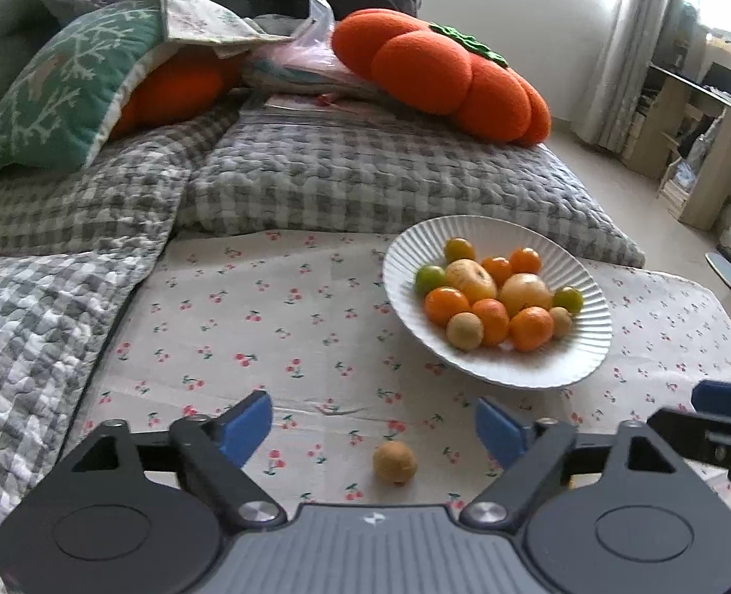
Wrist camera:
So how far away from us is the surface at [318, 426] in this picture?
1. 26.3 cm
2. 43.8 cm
1
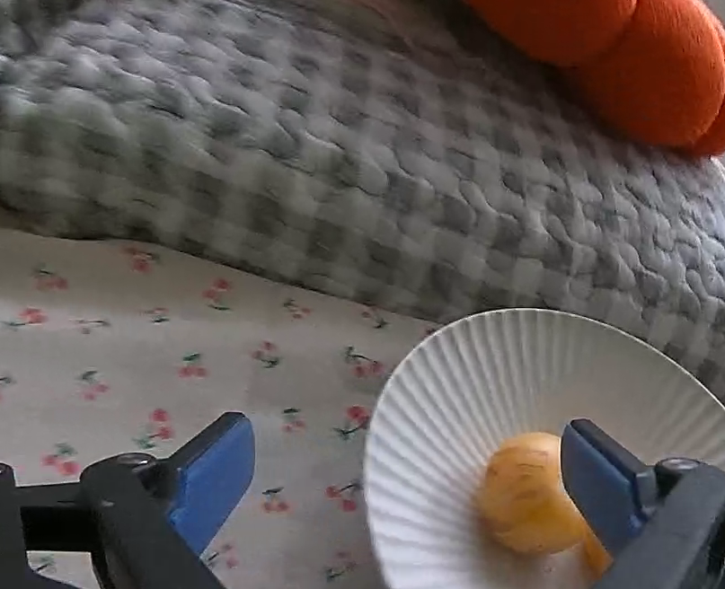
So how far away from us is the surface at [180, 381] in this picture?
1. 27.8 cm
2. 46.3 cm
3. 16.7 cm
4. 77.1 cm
1
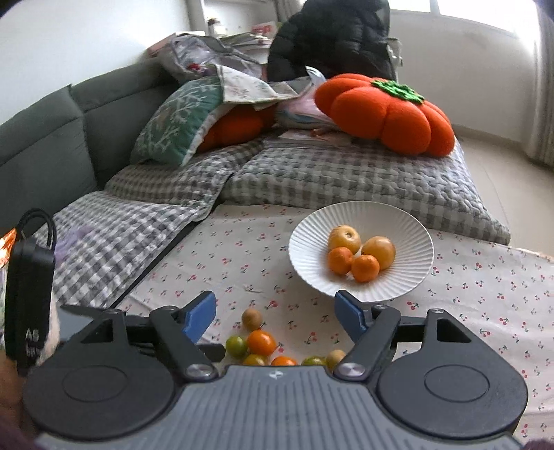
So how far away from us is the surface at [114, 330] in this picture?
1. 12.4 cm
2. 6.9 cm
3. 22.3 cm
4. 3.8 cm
2
